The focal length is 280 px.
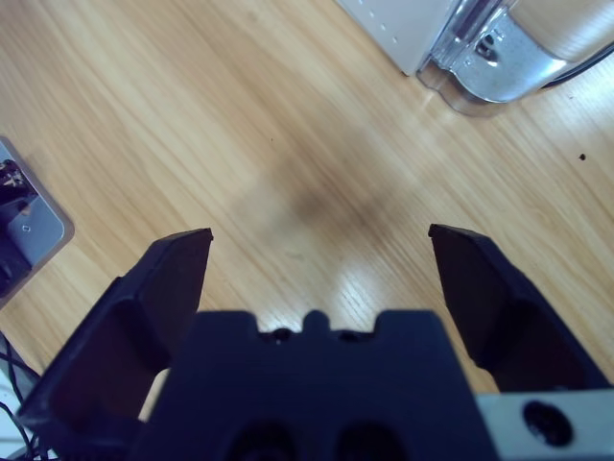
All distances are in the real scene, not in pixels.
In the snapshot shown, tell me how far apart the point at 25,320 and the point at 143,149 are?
0.169 m

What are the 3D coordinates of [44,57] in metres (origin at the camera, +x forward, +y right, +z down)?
(0.217, -0.217, -0.150)

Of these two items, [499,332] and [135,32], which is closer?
[499,332]

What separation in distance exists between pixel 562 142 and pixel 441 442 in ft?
0.871

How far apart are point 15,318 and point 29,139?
14.4 cm

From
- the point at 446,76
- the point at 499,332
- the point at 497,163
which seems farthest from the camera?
the point at 497,163

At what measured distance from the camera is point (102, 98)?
8.54 inches

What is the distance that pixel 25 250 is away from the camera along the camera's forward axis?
212mm

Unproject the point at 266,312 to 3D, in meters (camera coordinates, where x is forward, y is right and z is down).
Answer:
(0.220, -0.038, 0.053)

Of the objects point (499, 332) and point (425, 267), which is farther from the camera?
point (425, 267)

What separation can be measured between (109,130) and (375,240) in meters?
0.221

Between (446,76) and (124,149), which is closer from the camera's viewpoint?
(446,76)

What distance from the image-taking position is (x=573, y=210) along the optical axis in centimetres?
21.4

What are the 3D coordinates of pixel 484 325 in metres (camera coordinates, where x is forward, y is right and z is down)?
(0.083, 0.049, 0.023)

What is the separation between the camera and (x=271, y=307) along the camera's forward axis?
0.720 ft

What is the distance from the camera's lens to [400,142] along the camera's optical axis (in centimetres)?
21.5

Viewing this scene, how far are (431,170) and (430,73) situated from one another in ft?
0.220

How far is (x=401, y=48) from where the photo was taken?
19.4 centimetres

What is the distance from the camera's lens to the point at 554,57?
0.142 m

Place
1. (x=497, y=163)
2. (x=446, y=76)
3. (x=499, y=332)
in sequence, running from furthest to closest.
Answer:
(x=497, y=163)
(x=446, y=76)
(x=499, y=332)

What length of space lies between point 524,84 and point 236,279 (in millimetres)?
229

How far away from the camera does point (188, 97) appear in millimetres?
216

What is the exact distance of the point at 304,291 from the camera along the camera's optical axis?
8.62 inches
